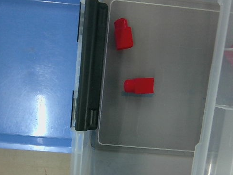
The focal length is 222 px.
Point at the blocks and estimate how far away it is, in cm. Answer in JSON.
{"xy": [139, 86], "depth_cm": 44.0}
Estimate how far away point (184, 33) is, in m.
0.468
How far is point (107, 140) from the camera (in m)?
0.488
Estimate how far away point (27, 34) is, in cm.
45.6
